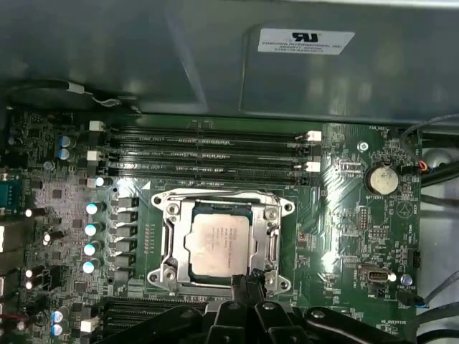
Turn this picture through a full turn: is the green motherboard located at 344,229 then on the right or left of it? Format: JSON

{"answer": "right"}

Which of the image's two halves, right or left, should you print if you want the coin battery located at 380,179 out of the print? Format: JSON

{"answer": "left"}

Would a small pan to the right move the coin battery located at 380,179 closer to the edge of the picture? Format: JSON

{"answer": "no"}

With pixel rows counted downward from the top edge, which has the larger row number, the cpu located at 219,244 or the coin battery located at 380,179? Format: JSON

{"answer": "the cpu"}

